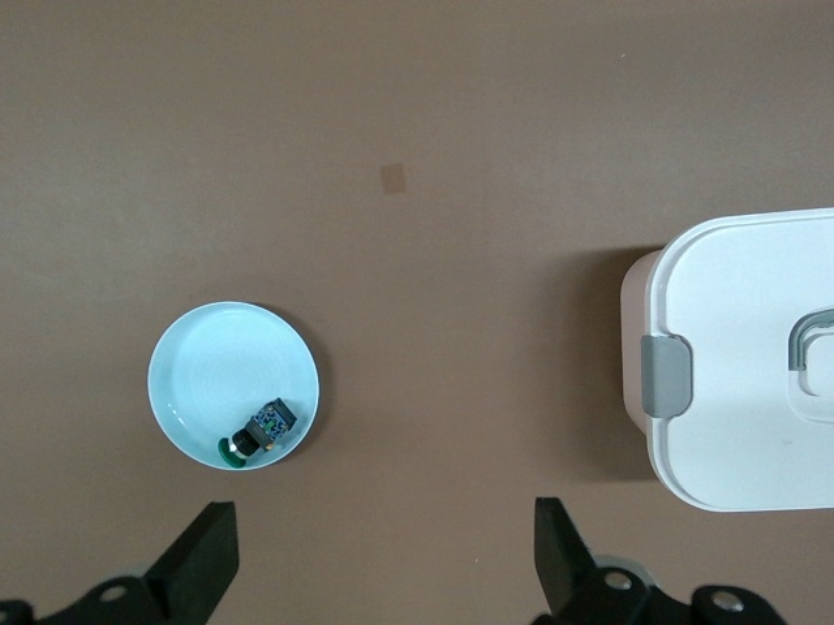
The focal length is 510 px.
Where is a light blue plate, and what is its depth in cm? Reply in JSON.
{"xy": [230, 357], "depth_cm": 55.0}
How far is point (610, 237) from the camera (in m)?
0.528
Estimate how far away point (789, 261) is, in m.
0.380
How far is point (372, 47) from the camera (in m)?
0.513
